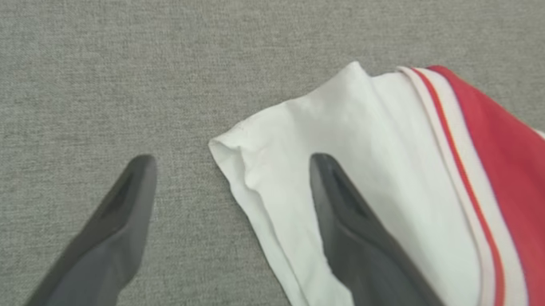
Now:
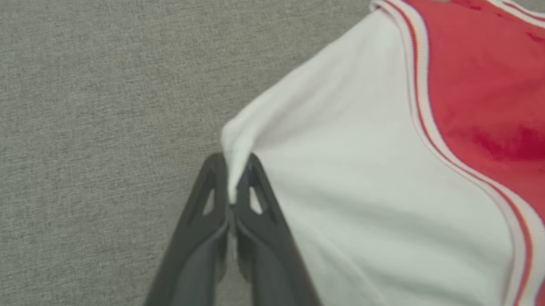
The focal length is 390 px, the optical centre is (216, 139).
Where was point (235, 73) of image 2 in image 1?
[206, 106]
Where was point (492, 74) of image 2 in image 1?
[493, 148]
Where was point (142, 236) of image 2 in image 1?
hidden
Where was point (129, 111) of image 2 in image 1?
[72, 138]
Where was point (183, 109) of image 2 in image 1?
[138, 142]
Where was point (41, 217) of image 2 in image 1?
out of view
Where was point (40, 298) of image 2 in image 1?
out of view
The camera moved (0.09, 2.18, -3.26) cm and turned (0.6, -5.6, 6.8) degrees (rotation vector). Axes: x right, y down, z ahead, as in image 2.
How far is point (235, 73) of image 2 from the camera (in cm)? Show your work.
Same point in image 1: (206, 106)
Lens distortion: small
With the camera's turn undone = (206, 106) rotated by (-0.6, 5.6, -6.8) degrees = (240, 109)
Shift in y = 109 − 73 = 36 px
Pixels from centre = 109 − 139 = -30 px
Depth = (focal length × move down − pixels from centre × move ahead) / shift = (390 × 2.18 − (-30) × (-3.26)) / 36 = (850.2 − 97.8) / 36 = 752.4 / 36 = 20.9 cm
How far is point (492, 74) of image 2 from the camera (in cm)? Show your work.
Same point in image 1: (493, 148)
Lens distortion: small
With the camera's turn undone = (493, 148) rotated by (-0.6, 5.6, -6.8) degrees = (554, 115)
Shift in x = 554 − 492 = 62 px
Pixels from centre = 554 − 216 = 338 px
Depth = (focal length × move right − pixels from centre × move ahead) / shift = (390 × 0.09 − 338 × (-3.26)) / 62 = (35.1 − (-1101.88)) / 62 = 1136.98 / 62 = 18.3 cm
